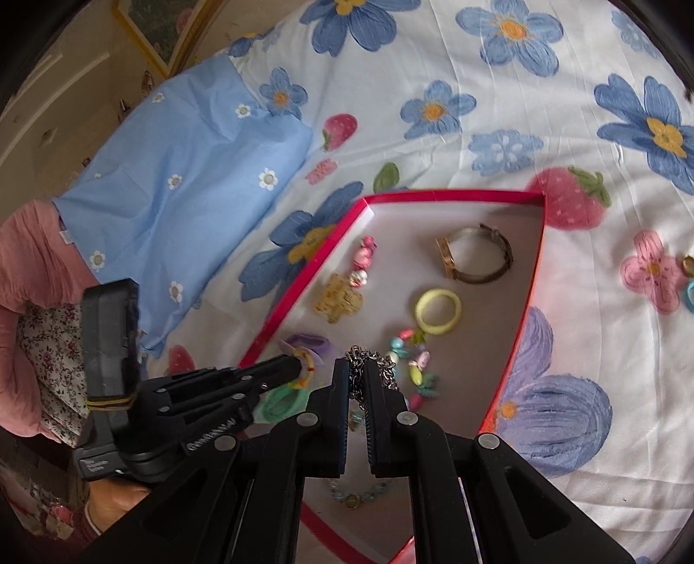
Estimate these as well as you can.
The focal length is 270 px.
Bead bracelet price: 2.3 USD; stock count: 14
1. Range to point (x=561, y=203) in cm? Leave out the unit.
20.4
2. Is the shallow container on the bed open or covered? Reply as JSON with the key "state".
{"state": "open"}
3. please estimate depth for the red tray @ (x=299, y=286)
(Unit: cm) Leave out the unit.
27.4
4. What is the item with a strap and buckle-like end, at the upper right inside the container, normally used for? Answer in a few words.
Wearing around the wrist
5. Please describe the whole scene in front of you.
A shallow white box with a red rim sits on a white sheet printed with blue flowers and strawberries, holding bracelets, beads and other small accessories. Your dark gripper jaws reach in from the bottom, with a tangle of metallic links at their tips. On the left are a light blue cloth with small white flowers, a second black gripper device, and part of a person in pink.
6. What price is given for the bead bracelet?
2.3 USD
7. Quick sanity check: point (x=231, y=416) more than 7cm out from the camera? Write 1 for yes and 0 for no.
1
